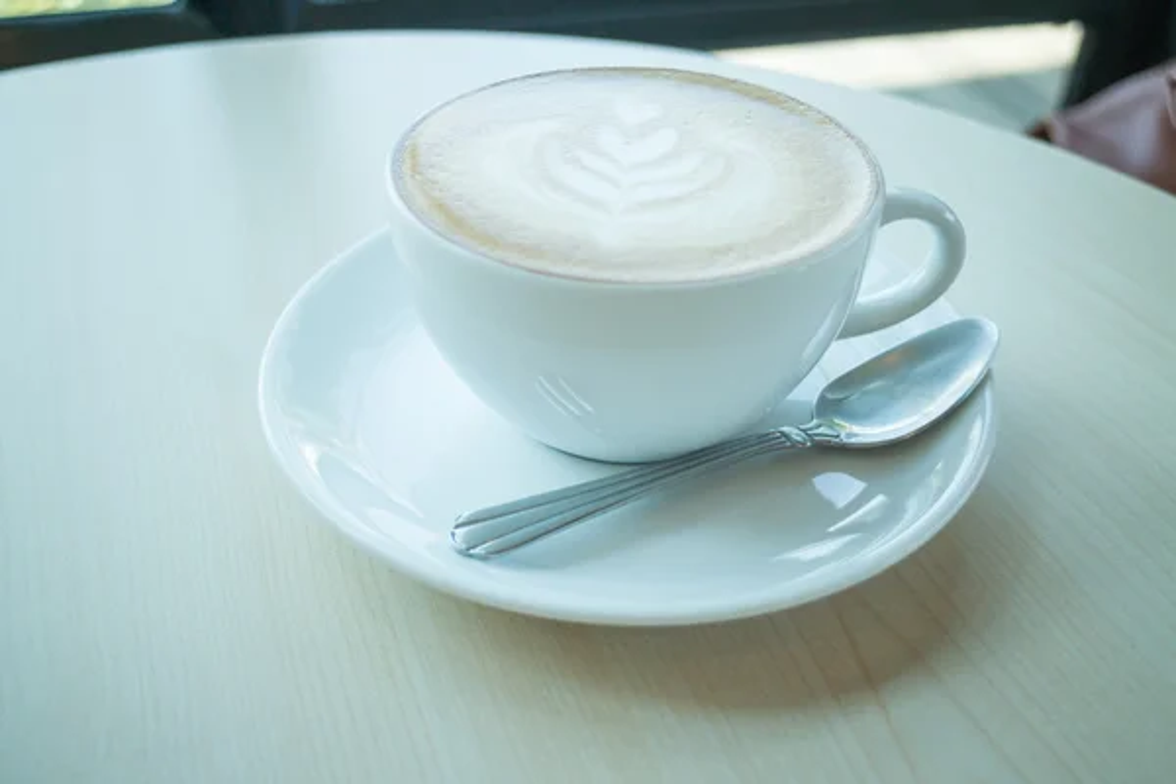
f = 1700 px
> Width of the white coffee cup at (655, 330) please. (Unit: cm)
roughly 10.1 centimeters
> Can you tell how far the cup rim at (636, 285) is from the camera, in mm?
About 313 millimeters.
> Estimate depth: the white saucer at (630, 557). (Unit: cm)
The depth is 32.8 centimeters.
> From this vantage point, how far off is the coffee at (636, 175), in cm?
Maybe 35.7 centimeters.
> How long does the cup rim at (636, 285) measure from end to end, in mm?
It measures roughly 97 millimeters.
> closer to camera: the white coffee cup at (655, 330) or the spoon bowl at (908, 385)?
The white coffee cup is the nearer one.
